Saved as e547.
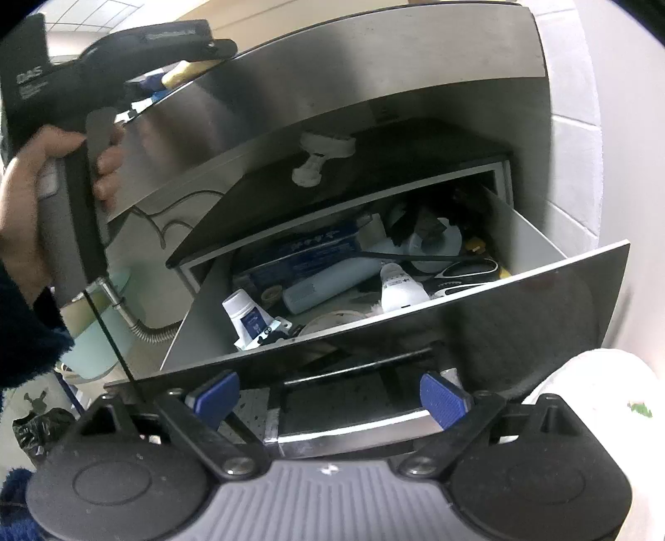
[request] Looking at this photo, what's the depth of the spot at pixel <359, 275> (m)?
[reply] ~0.396 metres
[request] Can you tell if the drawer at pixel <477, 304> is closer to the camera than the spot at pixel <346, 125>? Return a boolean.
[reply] true
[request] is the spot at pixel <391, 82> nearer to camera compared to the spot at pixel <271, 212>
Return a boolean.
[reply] true
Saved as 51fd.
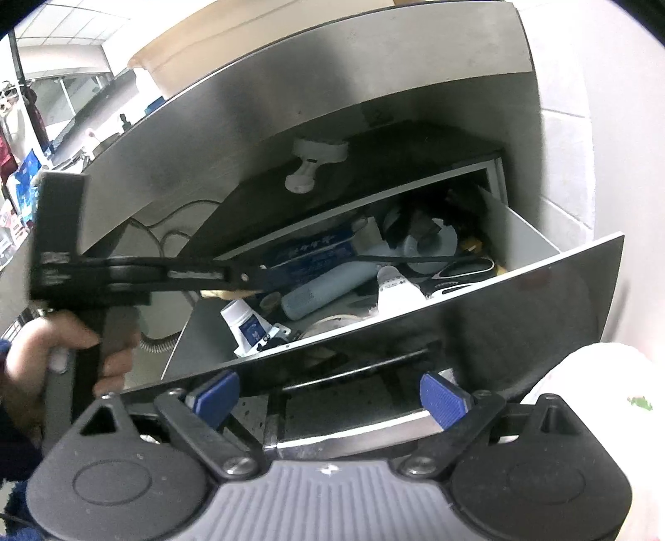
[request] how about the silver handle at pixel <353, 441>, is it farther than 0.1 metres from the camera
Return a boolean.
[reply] true
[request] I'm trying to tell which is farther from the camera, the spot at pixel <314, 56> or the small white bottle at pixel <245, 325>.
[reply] the small white bottle at pixel <245, 325>
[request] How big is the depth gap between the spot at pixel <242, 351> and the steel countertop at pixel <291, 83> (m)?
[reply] ~0.182 metres
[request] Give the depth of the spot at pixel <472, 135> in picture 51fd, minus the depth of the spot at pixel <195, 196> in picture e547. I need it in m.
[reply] -0.347 metres
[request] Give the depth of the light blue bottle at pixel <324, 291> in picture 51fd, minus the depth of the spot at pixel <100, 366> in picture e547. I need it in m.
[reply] -0.195 metres
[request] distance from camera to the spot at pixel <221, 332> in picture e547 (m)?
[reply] ~0.390 metres
